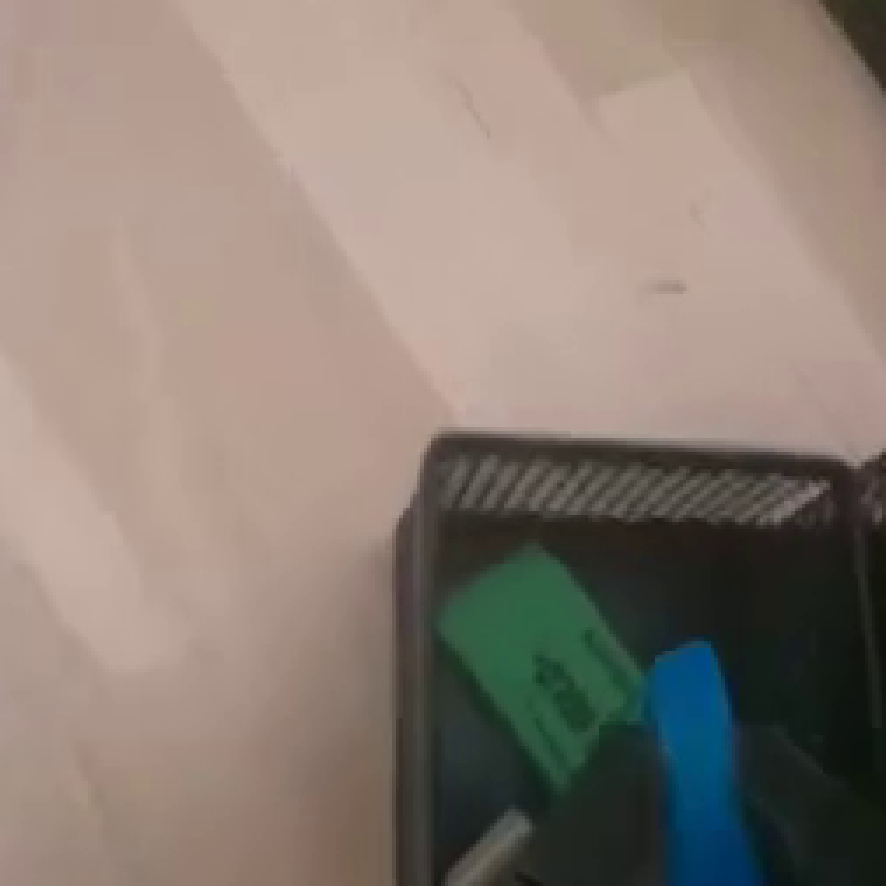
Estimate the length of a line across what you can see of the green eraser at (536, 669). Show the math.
Real span ≈ 1.9 cm
Edges: (490, 704), (603, 621)
Span in pixels = √((603 − 490)² + (704 − 621)²) = 140 px
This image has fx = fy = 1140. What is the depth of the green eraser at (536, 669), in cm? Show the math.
Distance from the camera = focal length × real span / span in pixels = 1140 × 1.9 / 140 = 15.5 cm
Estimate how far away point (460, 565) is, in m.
0.154
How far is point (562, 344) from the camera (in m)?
0.172
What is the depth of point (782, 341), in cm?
18.2
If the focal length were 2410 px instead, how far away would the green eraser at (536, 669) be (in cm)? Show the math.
Distance from the camera = focal length × real span / span in pixels = 2410 × 1.9 / 140 = 32.7 cm
